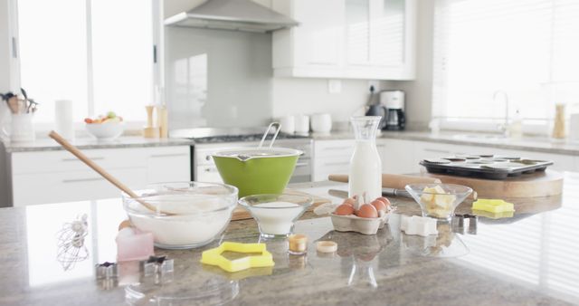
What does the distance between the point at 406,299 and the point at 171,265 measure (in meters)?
0.41

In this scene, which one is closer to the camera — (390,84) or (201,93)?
(201,93)

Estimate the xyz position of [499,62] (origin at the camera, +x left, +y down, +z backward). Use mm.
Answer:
(-1732, -741, -4395)

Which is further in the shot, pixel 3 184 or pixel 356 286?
pixel 3 184

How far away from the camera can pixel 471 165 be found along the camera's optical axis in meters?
1.85

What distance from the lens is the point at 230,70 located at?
14.7 feet

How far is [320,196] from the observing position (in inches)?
68.0

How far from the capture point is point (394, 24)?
15.9 feet

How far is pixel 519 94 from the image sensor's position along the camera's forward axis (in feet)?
13.9

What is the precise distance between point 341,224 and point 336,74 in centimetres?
340

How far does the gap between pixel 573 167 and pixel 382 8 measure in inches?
88.4

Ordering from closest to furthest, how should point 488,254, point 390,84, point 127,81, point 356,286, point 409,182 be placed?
point 356,286 < point 488,254 < point 409,182 < point 127,81 < point 390,84

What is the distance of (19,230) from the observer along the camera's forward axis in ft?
4.21

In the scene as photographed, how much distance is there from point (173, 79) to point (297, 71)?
99 cm

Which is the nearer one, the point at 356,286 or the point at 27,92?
the point at 356,286

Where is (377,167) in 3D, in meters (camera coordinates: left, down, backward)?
(-0.23, 0.04, -1.40)

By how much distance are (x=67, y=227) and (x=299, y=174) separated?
9.48 ft

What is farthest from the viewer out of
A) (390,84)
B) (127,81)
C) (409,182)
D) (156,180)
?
(390,84)

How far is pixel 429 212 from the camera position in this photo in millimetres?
1357

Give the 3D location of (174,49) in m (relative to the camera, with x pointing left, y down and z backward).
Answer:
(0.91, -0.81, -4.19)

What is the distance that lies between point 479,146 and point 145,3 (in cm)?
273

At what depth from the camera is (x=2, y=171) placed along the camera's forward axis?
12.0 ft

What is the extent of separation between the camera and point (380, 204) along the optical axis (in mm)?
1249
